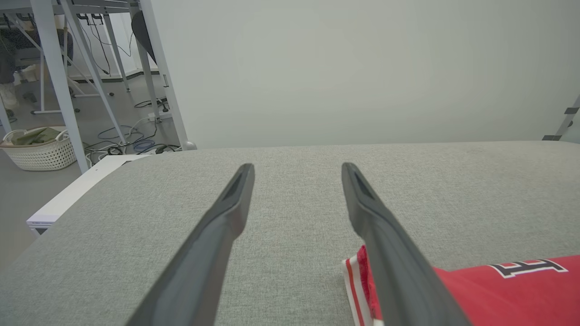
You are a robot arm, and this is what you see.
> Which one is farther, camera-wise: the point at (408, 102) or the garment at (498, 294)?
I think the point at (408, 102).
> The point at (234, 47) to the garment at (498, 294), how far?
Just about 64.9cm.
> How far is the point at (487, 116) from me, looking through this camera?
Depth: 63.4cm.
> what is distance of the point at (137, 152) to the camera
Roughly 118.8cm.
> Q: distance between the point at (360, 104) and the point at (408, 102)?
They're about 13.5cm apart.
